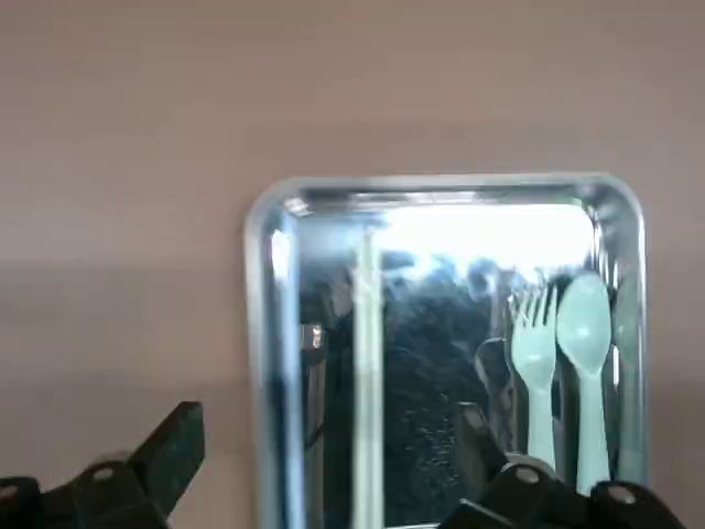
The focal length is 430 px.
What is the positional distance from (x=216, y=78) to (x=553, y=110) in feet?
0.61

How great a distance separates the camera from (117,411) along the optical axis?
219 mm

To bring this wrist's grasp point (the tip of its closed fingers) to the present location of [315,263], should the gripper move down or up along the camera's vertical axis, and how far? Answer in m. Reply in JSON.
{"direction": "up", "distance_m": 0.054}

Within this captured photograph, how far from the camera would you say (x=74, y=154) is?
21.5 cm

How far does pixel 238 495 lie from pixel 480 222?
0.20 m

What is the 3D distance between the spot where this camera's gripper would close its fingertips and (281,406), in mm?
79

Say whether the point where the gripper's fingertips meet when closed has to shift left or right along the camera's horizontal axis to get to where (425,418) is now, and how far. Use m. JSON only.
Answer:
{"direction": "right", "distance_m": 0.048}

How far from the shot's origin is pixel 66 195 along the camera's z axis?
0.21 meters

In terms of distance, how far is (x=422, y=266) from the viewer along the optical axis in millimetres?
233

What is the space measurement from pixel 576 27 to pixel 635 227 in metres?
0.12

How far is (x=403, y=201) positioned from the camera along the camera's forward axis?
23.1 centimetres

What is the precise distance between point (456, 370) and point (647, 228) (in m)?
0.14

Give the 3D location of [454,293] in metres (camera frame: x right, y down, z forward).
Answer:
(0.055, 0.013, 0.235)

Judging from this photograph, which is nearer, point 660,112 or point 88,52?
point 88,52

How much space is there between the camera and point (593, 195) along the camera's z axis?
23.5 cm

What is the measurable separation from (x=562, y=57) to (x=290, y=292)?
0.20m

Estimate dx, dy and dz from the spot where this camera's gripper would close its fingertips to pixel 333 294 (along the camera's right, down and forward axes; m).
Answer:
(-0.003, -0.038, 0.072)

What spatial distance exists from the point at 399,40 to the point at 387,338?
0.16m

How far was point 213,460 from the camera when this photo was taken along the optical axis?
8.87 inches

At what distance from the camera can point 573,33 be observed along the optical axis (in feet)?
0.80

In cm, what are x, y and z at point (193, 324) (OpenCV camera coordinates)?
(-8.4, 2.8, 22.3)

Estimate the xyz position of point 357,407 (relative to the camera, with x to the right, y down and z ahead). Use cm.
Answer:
(0.2, 7.3, 22.9)

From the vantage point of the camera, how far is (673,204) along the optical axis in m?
0.25

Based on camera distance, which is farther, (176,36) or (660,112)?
(660,112)
